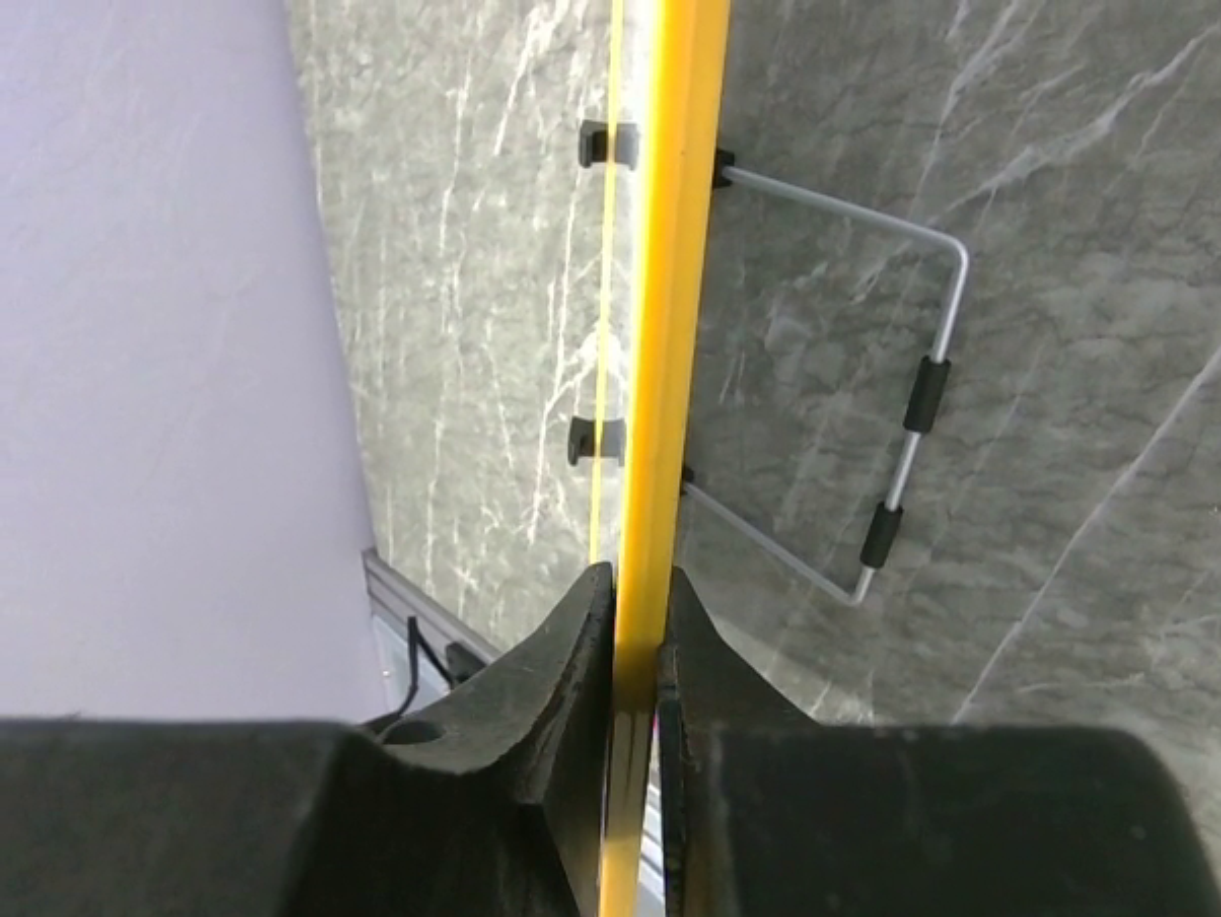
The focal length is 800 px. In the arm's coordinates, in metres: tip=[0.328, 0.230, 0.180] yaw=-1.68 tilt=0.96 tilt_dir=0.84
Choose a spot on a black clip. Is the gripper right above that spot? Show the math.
Black clip: pixel (593, 136)
Where the gripper would land: (1064, 411)
Gap right in the image ≈ -0.235 m
Gap up in the image ≈ 0.086 m
Image right, in the arm's axes = (cos(yaw), sin(yaw)) = (cos(-1.68), sin(-1.68)) = (-0.109, -0.994)
Image up, in the arm's axes = (-sin(yaw), cos(yaw)) = (0.994, -0.109)
Move = gap right · image right + gap up · image up = -0.235 · (-0.109, -0.994) + 0.086 · (0.994, -0.109) = (0.111, 0.224) m
Target = tip + move = (0.328, 0.230) + (0.111, 0.224) = (0.439, 0.454) m
Length of the move = √(0.111² + 0.224²) = 0.250 m
Lined up (within 0.02 m)? 0.250 ≥ 0.02, so no
